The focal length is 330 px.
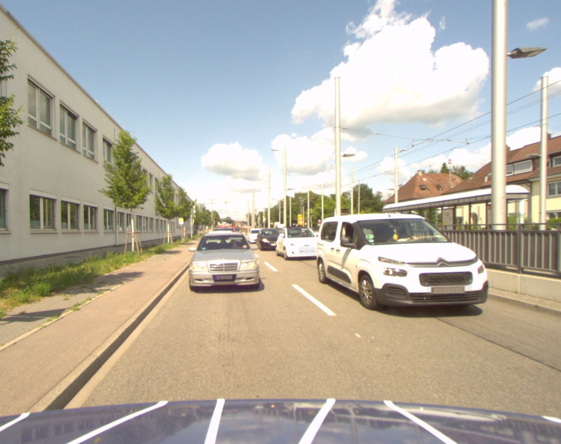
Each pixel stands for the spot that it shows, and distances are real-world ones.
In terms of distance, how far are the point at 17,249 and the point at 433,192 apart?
200 feet

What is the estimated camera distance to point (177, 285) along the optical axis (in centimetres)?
935

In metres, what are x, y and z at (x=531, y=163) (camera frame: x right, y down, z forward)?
(25.63, -5.95, 40.12)

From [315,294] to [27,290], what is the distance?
23.1 ft

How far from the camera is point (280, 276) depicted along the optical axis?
35.4ft

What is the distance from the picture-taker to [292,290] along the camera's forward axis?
8.47 metres

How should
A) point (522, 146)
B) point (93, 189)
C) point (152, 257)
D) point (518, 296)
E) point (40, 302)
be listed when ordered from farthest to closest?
point (522, 146), point (93, 189), point (152, 257), point (518, 296), point (40, 302)

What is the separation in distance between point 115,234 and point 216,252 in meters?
17.4

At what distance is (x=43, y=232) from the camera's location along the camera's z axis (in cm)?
1365

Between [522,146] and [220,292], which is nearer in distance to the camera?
[220,292]

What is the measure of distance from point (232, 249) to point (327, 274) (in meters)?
2.98

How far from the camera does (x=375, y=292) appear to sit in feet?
19.0

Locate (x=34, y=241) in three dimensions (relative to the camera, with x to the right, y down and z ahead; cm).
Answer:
(-1084, 84, 1262)

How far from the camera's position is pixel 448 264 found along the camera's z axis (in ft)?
18.9

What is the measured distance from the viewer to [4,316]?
15.8 ft

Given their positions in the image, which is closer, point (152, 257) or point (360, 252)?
point (360, 252)

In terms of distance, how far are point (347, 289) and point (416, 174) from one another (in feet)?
205

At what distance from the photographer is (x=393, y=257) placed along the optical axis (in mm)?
5993

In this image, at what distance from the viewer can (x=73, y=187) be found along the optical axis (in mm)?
16587

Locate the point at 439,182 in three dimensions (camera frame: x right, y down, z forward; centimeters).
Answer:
(2657, -671, 6305)

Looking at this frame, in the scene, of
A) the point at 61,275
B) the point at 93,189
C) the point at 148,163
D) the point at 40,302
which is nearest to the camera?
the point at 40,302

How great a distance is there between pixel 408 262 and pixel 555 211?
38.9 meters

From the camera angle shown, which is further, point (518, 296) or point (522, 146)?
point (522, 146)
